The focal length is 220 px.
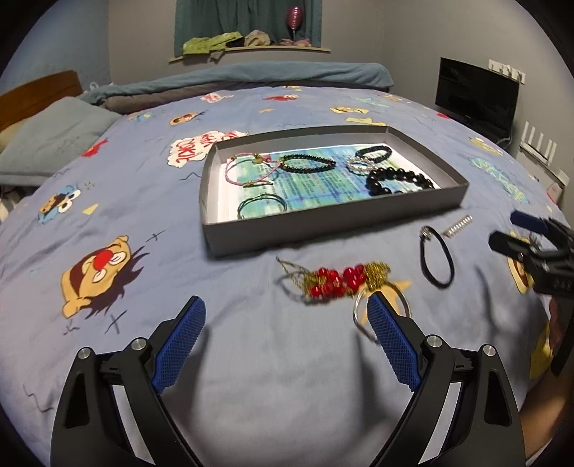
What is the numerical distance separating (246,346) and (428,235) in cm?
18.4

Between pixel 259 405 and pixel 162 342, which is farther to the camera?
pixel 259 405

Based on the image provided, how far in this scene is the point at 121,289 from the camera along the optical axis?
0.467 ft

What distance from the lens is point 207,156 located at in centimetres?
25.2

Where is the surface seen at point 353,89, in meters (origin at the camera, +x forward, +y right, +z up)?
(0.892, 0.328, 0.736)

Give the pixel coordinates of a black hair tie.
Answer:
(437, 259)

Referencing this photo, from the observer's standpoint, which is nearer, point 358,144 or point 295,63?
point 358,144

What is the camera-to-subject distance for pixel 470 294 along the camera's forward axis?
0.138 m

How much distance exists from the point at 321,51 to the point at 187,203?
2.434 m

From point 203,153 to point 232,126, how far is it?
0.503ft

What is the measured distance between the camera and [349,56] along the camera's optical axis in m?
1.740

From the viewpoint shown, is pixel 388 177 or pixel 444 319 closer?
pixel 444 319

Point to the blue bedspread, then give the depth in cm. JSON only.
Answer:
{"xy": [250, 377], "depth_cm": 10.8}

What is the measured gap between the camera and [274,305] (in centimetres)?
14.3

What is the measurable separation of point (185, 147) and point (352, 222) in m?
0.330

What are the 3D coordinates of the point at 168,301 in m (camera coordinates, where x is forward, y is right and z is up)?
(0.139, -0.087, -0.046)

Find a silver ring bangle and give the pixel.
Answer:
(356,319)

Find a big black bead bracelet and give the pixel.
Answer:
(398, 176)

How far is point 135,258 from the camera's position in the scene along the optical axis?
16.9cm

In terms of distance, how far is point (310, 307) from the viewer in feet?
0.467

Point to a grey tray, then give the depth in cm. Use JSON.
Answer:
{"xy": [323, 230], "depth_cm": 18.1}

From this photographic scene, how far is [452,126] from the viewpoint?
550mm
